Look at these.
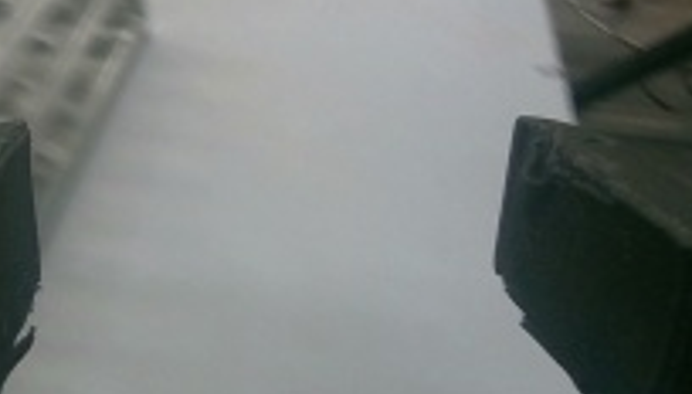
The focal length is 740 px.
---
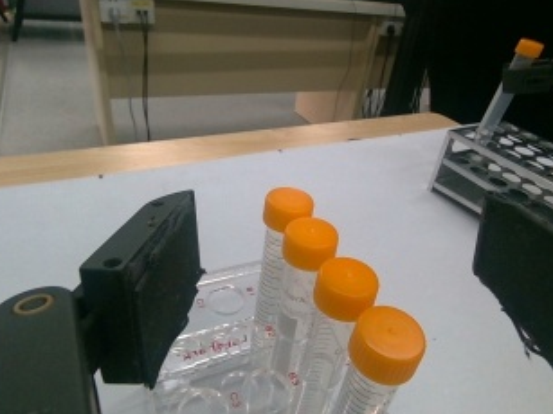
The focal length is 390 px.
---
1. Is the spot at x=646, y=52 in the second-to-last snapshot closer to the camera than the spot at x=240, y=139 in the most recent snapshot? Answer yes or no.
no
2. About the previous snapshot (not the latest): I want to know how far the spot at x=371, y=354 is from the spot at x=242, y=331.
~1.5 in
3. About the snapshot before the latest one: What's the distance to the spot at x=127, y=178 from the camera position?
~10.1 in
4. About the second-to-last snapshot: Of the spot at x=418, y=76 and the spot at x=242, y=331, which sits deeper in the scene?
the spot at x=418, y=76
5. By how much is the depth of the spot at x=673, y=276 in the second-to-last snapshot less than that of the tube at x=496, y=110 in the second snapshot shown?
11.8 in
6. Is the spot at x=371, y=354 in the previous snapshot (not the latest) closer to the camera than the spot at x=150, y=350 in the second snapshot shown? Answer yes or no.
no
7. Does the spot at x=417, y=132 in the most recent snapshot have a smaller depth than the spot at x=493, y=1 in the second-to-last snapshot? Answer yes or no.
no
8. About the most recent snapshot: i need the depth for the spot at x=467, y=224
~15.1 in
